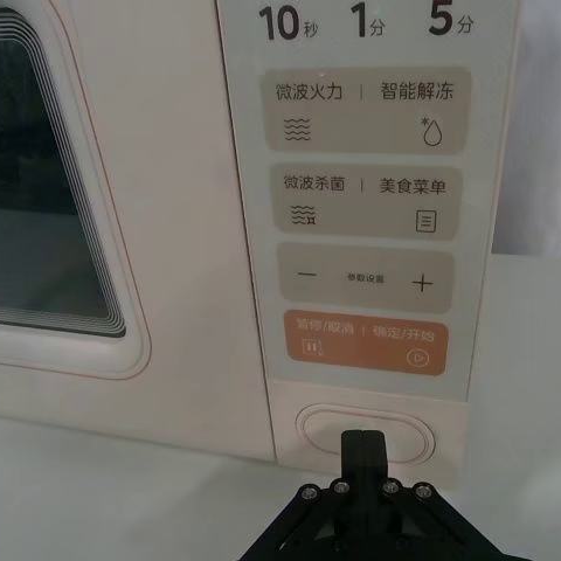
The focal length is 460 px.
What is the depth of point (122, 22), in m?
0.132
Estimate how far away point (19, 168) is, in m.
0.171
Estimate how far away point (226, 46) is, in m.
0.128
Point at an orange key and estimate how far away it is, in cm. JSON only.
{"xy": [366, 341], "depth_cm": 16.6}
